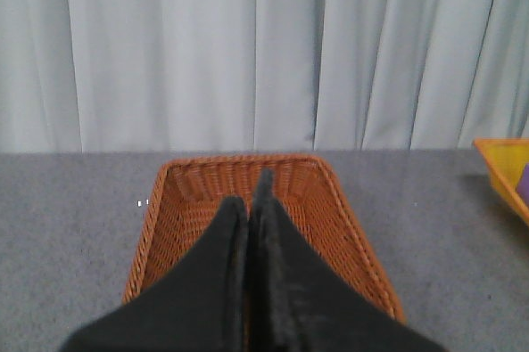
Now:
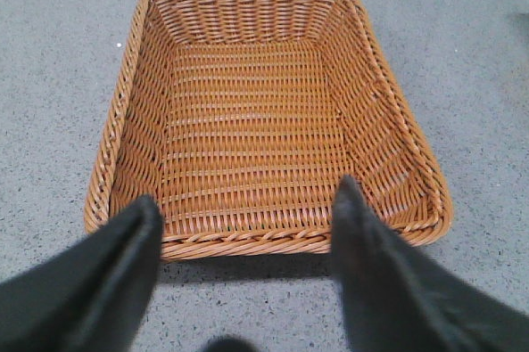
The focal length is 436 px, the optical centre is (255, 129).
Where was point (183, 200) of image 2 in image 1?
hidden
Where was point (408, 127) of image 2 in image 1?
[369, 262]
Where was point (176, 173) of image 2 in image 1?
hidden
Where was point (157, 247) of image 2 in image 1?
on the gripper
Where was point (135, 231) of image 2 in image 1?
on the gripper
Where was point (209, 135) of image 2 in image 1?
hidden
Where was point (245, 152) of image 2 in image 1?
hidden
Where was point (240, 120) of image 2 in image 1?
hidden
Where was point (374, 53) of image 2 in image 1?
[342, 206]
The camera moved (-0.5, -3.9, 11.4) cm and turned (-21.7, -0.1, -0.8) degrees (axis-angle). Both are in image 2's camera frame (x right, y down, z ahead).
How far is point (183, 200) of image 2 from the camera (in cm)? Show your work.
Match in image 1: hidden, so can't triangulate
Estimated depth: about 35.5 cm
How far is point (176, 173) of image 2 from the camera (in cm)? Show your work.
Match in image 1: hidden, so can't triangulate
Estimated depth: about 37.4 cm
